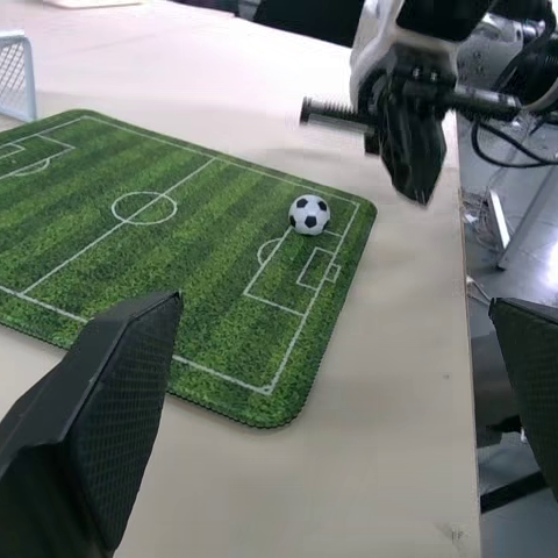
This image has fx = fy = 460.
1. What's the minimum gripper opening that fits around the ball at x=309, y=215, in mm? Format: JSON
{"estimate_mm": 22}
